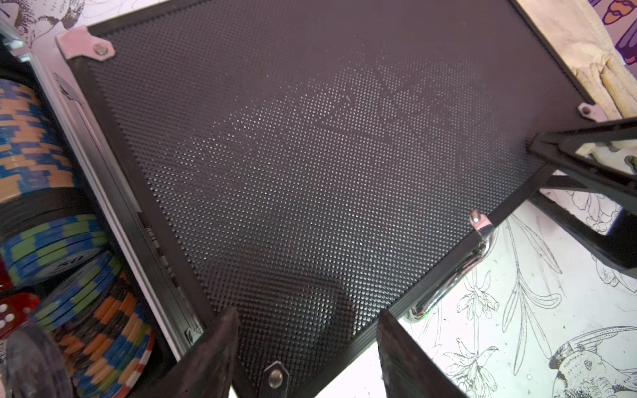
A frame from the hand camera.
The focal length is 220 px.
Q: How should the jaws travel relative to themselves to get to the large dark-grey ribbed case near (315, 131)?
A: 4 millimeters right, 62 millimeters up and 62 millimeters forward.
